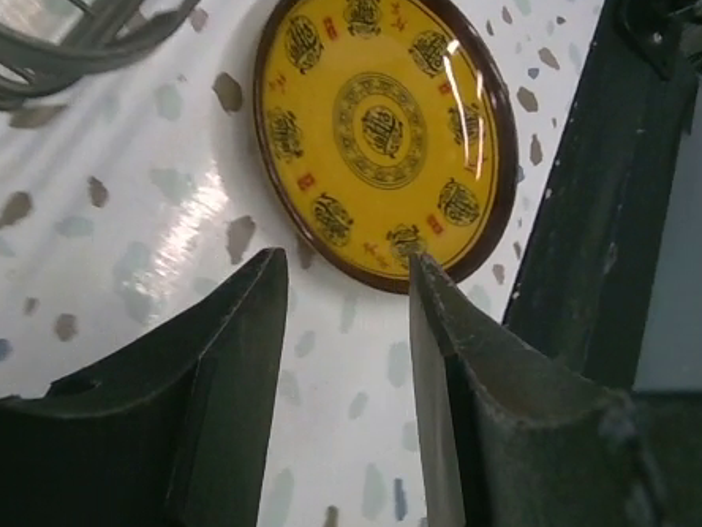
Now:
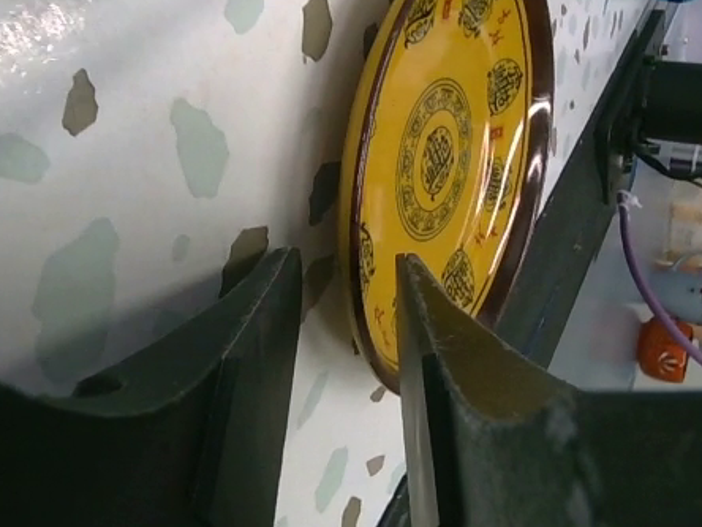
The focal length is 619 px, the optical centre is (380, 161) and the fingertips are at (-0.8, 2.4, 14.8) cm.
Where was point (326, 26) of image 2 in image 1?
[235, 88]
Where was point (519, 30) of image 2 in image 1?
[418, 9]
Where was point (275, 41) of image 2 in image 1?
[201, 113]
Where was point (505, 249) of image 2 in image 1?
[498, 167]
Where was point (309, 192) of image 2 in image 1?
[267, 189]
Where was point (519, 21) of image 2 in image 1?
[412, 4]
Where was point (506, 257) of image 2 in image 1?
[500, 172]
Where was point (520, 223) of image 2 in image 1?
[505, 143]
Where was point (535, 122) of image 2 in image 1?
[477, 63]
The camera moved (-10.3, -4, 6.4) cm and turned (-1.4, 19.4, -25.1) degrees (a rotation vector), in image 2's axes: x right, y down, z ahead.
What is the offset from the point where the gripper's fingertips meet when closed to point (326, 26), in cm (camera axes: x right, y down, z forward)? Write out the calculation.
Same point in image 1: (235, 88)
Lens distortion: small
Without the rotation = (235, 88) rotated by (1.4, -19.4, 25.1) degrees = (50, -51)
Shift in x = 50 - 326 = -276 px
Pixels from centre = 50 - 380 = -330 px
Depth = (focal length · move right - pixels from centre · move ahead) / shift = (619 · (-10.3) - (-330) · 6.4) / (-276) = (-6375.7 - (-2112)) / (-276) = -4263.7 / (-276) = 15.4 cm
Right of the camera = (x - centre x) · depth / focal length = (326 - 380) · 15.4 / 619 = -1.3 cm
Down from the camera = (y - centre y) · depth / focal length = (26 - 161) · 15.4 / 619 = -3.4 cm
From the fingertips = (right, down, depth) - fingertips = (-1.3, -3.4, 15.4) - (-0.8, 2.4, 14.8) = (-0.5, -5.8, 0.6) cm
If I closed now, would that point be between the fingertips? no
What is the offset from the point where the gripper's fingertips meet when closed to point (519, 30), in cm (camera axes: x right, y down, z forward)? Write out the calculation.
Same point in image 1: (418, 9)
Lens distortion: small
Without the rotation = (418, 9) rotated by (1.4, -19.4, 25.1) degrees = (278, -25)
Shift in x = 278 - 519 = -241 px
Pixels from centre = 278 - 380 = -102 px
Depth = (focal length · move right - pixels from centre · move ahead) / shift = (619 · (-10.3) - (-102) · 6.4) / (-241) = (-6375.7 - (-652.8)) / (-241) = -5722.9 / (-241) = 23.7 cm
Right of the camera = (x - centre x) · depth / focal length = (519 - 380) · 23.7 / 619 = 5.3 cm
Down from the camera = (y - centre y) · depth / focal length = (30 - 161) · 23.7 / 619 = -5.0 cm
From the fingertips = (right, down, depth) - fingertips = (5.3, -5.0, 23.7) - (-0.8, 2.4, 14.8) = (6.1, -7.4, 8.9) cm
If I closed now, would that point be between the fingertips? no
